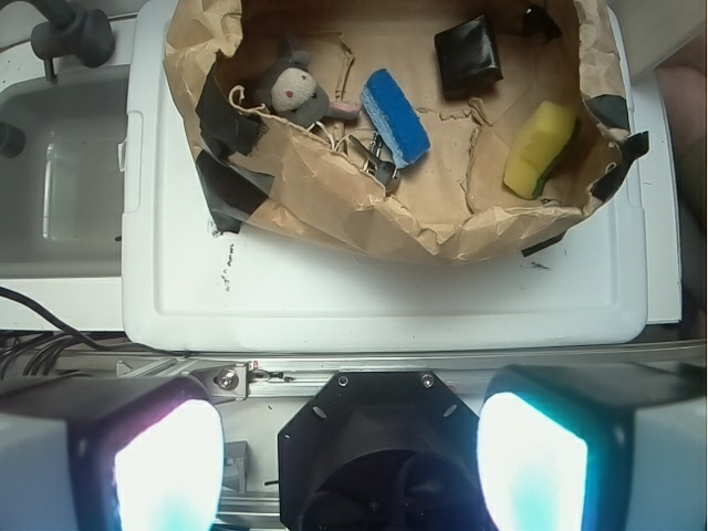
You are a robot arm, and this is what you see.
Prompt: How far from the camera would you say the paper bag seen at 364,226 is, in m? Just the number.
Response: 0.173

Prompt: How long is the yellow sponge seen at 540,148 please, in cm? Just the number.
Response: 6.8

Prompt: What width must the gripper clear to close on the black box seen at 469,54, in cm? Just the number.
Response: 4.1

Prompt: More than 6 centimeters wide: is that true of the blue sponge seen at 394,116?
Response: No.

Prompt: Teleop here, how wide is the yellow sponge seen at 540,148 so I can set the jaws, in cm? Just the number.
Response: 3.5

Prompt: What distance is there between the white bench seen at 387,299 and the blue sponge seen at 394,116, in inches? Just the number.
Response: 5.3

